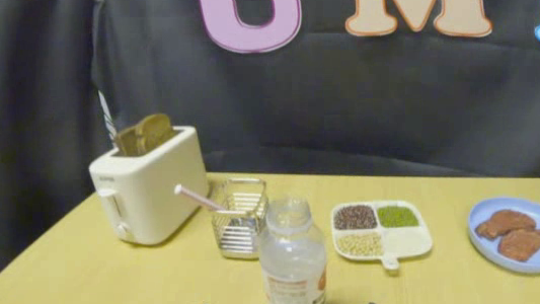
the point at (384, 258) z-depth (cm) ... 42.8
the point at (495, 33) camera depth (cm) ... 58.2
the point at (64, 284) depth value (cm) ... 44.2
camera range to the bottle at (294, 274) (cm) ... 26.1
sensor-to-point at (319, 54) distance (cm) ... 74.4
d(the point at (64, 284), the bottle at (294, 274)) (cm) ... 43.6
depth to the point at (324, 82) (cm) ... 76.8
